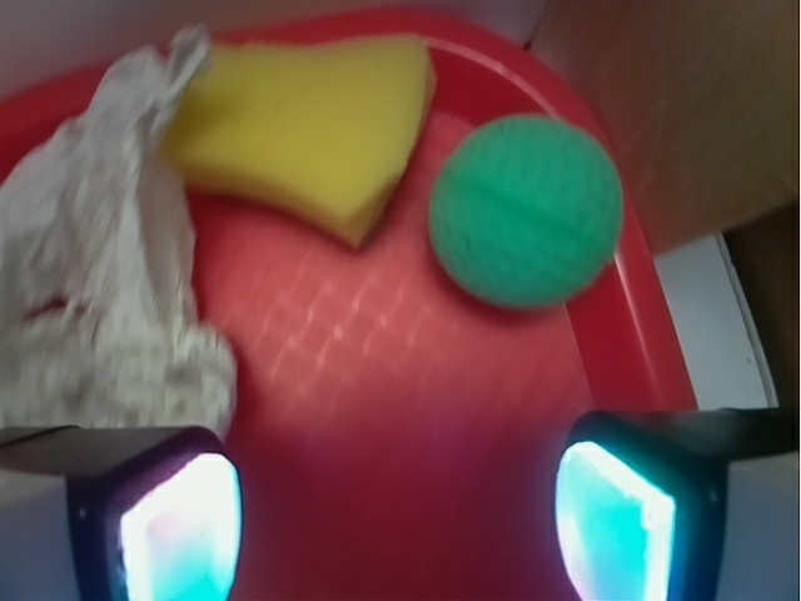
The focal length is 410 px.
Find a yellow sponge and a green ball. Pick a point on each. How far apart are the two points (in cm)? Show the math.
Yellow sponge: at (307, 118), depth: about 9.7 cm
Green ball: at (526, 209), depth: about 8.3 cm
Gap across the image: about 5.3 cm
Depth gap = 9.7 - 8.3 = 1.4 cm
Straight-line distance = sqrt(gap across the image^2 + depth gap^2) = sqrt(5.3^2 + 1.4^2) = 5.5 cm
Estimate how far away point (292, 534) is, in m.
0.096
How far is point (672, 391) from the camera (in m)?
0.091
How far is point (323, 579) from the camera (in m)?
0.095
